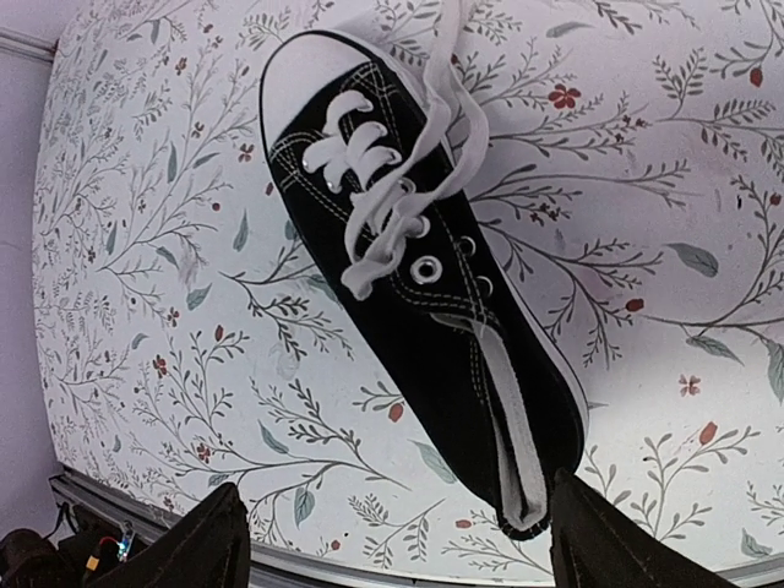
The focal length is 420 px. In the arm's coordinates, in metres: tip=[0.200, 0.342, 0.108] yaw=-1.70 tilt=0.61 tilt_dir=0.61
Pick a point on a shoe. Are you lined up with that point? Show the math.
Shoe: at (369, 180)
Where the gripper would land if lowered straight down: (470, 427)
Offset right in the image ≈ -0.036 m
Offset up in the image ≈ 0.096 m
Image right, in the arm's axes = (cos(yaw), sin(yaw)) = (cos(-1.70), sin(-1.70)) = (-0.129, -0.992)
Image up, in the arm's axes = (-sin(yaw), cos(yaw)) = (0.992, -0.129)
Move = offset right · image right + offset up · image up = -0.036 · (-0.129, -0.992) + 0.096 · (0.992, -0.129) = (0.100, 0.023) m
Goal = tip + move = (0.200, 0.342) + (0.100, 0.023) = (0.300, 0.365) m
Distance to move = √(0.100² + 0.023²) = 0.103 m
Lined up (within 0.02 m)? 0.103 ≥ 0.02, so no
